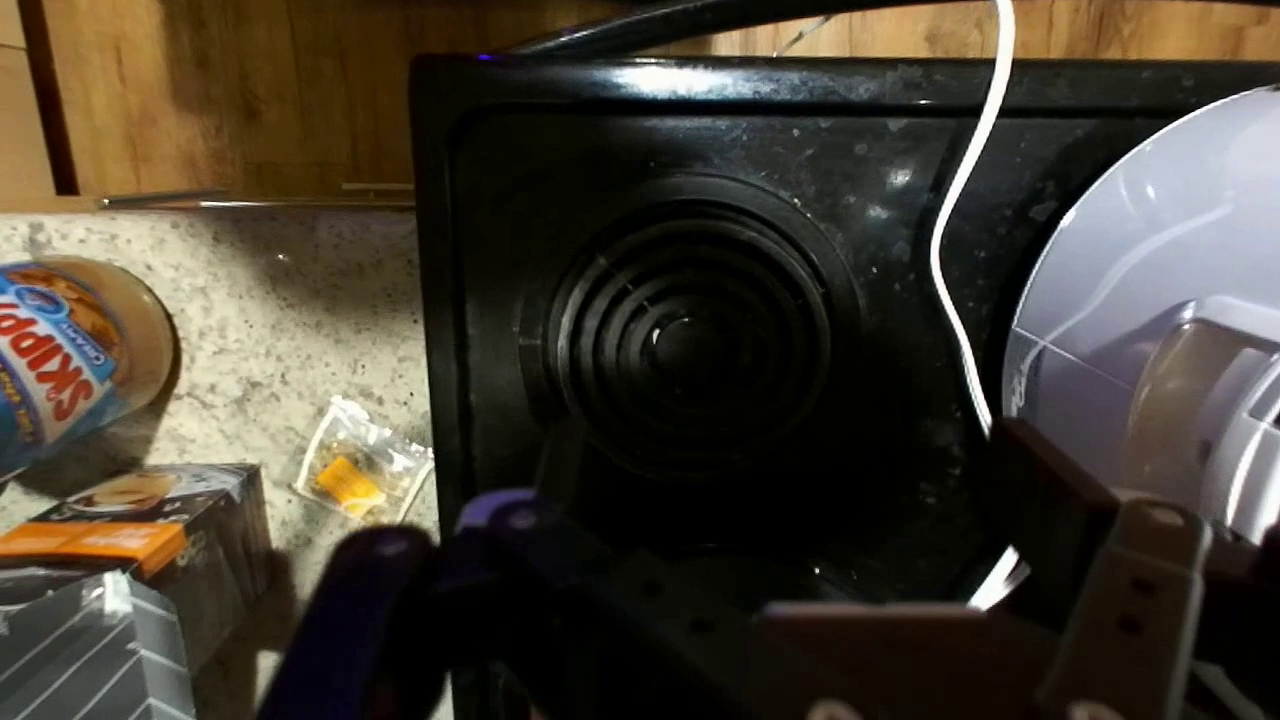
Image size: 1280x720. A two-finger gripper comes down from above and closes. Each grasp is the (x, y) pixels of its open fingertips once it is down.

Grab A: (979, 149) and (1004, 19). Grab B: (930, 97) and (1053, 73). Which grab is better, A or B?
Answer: B

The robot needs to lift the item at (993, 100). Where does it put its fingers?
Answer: [[947, 127], [1000, 141]]

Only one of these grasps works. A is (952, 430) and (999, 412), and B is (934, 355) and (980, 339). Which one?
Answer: B

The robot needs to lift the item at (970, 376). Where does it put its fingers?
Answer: [[929, 343], [978, 327]]

